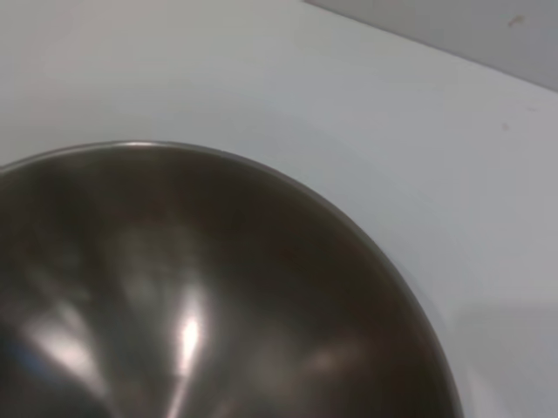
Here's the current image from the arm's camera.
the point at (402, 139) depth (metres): 0.32
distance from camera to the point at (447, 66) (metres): 0.35
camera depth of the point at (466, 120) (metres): 0.32
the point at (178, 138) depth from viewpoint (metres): 0.31
